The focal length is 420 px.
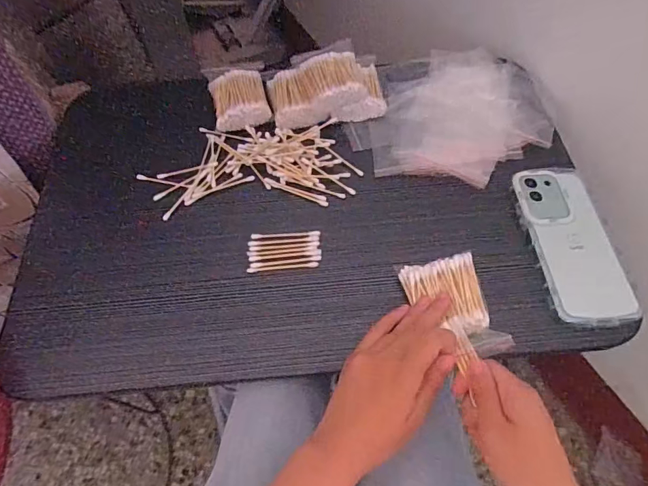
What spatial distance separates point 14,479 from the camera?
0.752 meters

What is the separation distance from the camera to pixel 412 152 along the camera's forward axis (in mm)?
468

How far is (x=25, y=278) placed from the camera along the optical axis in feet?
1.352

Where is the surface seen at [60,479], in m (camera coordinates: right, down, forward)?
(-0.480, 0.431, 0.762)

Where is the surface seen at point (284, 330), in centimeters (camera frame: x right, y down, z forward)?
(-3.7, 8.2, 39.5)

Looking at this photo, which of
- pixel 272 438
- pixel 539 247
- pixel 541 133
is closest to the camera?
pixel 272 438

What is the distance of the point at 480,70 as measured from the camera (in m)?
0.511

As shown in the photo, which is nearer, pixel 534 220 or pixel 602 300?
pixel 602 300

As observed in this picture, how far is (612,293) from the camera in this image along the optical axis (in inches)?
15.19

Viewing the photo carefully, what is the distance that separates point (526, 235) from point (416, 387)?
0.205 meters

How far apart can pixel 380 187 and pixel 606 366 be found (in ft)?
1.648

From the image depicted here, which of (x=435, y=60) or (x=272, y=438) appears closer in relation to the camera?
(x=272, y=438)

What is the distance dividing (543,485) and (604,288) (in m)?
0.199

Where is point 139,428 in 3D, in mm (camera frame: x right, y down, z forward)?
(-348, 349, 789)

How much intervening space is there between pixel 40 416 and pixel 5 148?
58.5 cm

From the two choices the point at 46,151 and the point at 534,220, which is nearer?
the point at 534,220

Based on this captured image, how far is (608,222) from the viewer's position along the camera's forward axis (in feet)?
1.739

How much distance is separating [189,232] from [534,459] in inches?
13.98

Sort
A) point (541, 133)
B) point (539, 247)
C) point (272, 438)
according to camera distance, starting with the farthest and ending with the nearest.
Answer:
point (541, 133) > point (539, 247) > point (272, 438)

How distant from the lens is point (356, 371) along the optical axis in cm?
33.3

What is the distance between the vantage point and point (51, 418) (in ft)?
2.627

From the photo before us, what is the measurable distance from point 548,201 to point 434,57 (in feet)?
0.749

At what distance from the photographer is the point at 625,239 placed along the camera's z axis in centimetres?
52.3
